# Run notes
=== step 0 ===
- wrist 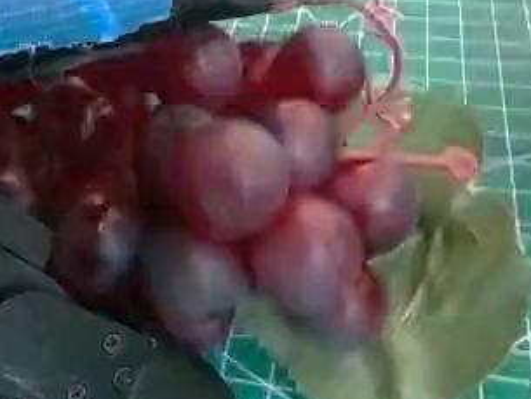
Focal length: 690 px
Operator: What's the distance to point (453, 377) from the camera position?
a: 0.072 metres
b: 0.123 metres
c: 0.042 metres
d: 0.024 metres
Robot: b
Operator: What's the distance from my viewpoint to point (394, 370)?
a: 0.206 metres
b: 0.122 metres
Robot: b
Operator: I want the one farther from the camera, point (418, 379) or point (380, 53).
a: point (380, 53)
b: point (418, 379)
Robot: a
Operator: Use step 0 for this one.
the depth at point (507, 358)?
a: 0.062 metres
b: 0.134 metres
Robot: b
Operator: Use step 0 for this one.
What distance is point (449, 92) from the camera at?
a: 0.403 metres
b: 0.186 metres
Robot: b
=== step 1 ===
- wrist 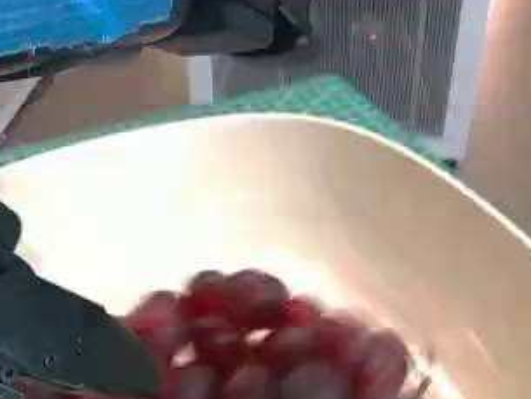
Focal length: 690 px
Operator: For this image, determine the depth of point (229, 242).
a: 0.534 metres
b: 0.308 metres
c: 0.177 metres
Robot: b
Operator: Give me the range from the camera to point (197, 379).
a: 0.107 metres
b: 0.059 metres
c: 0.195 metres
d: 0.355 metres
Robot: c
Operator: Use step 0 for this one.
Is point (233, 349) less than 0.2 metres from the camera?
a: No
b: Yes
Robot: b
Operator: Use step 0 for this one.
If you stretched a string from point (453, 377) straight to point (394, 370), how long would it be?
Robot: 0.010 metres
